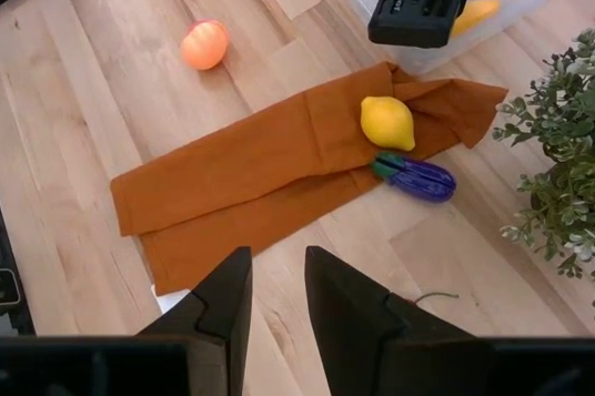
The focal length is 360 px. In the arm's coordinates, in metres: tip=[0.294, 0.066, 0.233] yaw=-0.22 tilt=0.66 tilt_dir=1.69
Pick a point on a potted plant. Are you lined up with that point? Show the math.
Potted plant: pixel (558, 114)
Spot straight below the gripper: (326, 282)
Error right in the picture ≈ 0.147 m
Error up in the picture ≈ 0.092 m
Picture right, in the arm's axes = (cos(yaw), sin(yaw)) = (cos(-0.22), sin(-0.22)) = (0.976, -0.218)
Picture up, in the arm's axes = (-sin(yaw), cos(yaw)) = (0.218, 0.976)
Move = error right × picture right + error up × picture up = 0.147 × (0.976, -0.218) + 0.092 × (0.218, 0.976) = (0.164, 0.058) m
Goal = tip + move = (0.294, 0.066) + (0.164, 0.058) = (0.458, 0.124) m
Length of the move = √(0.164² + 0.058²) = 0.174 m
Lined up (within 0.02 m)? 0.174 ≥ 0.02, so no
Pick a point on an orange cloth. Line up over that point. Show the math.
Orange cloth: pixel (225, 195)
Spot straight below the gripper: (326, 282)
Error right in the picture ≈ -0.098 m
Error up in the picture ≈ 0.090 m
Picture right, in the arm's axes = (cos(yaw), sin(yaw)) = (cos(-0.22), sin(-0.22)) = (0.976, -0.218)
Picture up, in the arm's axes = (-sin(yaw), cos(yaw)) = (0.218, 0.976)
Move = error right × picture right + error up × picture up = -0.098 × (0.976, -0.218) + 0.090 × (0.218, 0.976) = (-0.076, 0.109) m
Goal = tip + move = (0.294, 0.066) + (-0.076, 0.109) = (0.218, 0.175) m
Length of the move = √((-0.076)² + 0.109²) = 0.133 m
Lined up already (within 0.02 m)? 0.133 ≥ 0.02, so no
